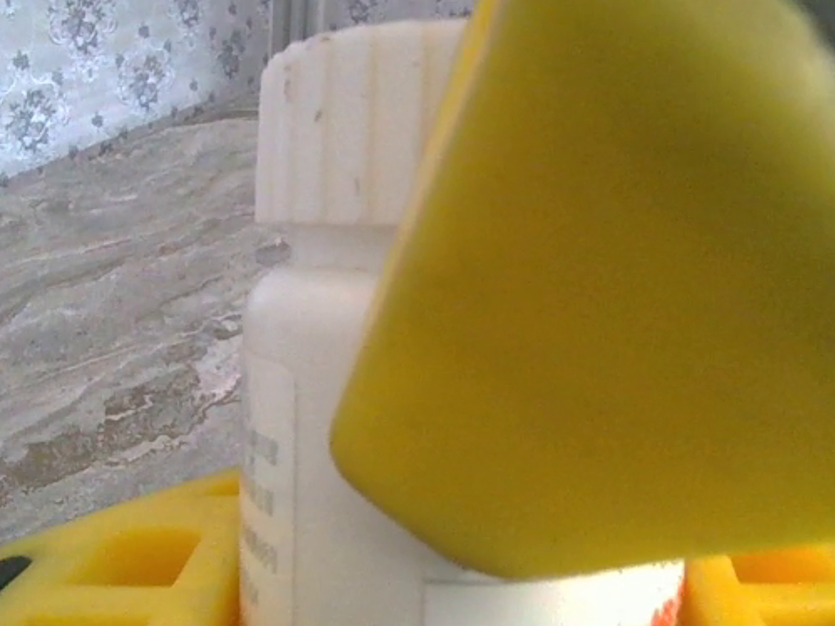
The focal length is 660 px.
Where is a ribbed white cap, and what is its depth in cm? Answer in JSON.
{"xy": [348, 97], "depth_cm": 5.4}
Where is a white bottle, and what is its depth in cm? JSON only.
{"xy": [333, 578], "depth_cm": 5.4}
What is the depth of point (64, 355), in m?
0.36
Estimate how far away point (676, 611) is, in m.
0.06
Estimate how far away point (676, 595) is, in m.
0.06
